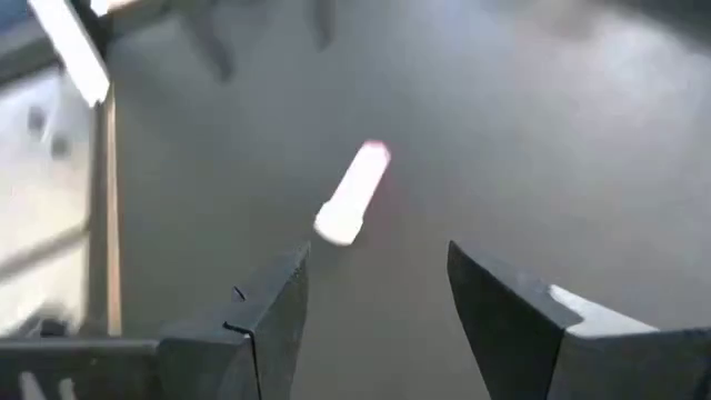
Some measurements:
Camera-to-point at (x=129, y=66) range?
Answer:
Approximately 42.5 centimetres
What's the distance to the point at (x=530, y=217) from the camera position?
Answer:
Approximately 21.7 centimetres
Please tell me the depth of the point at (x=59, y=122) as seen from the camera.
Answer:
Approximately 39.0 centimetres
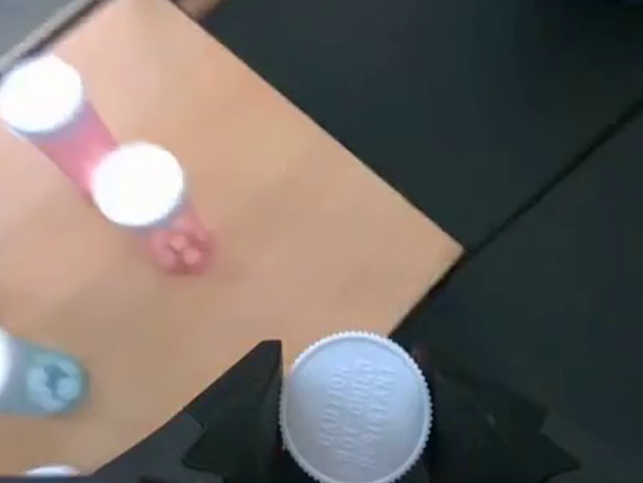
Camera-to-white cap located at (x=357, y=411) range?
Answer:
Approximately 9.0 centimetres
What's the distance to the point at (x=86, y=259) from the camera position?
Answer:
Approximately 21.1 centimetres
Please tell me the depth of the shelf located at (x=295, y=215) as seen from the camera.
Answer:
Approximately 22.0 centimetres
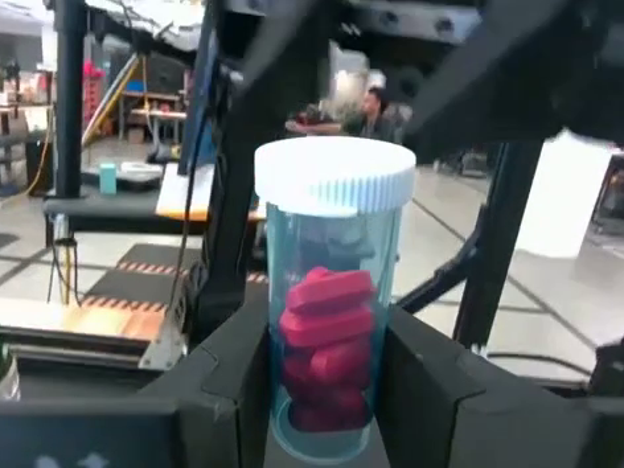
Camera-to-point at (x=220, y=148) range?
Answer:
Approximately 43.9 centimetres
What's the distance to the white cap located at (x=335, y=175) from the camera position?
Answer:
Approximately 6.4 centimetres
Please tell me the depth of the point at (x=586, y=282) as seen from the camera.
Answer:
Approximately 342.4 centimetres
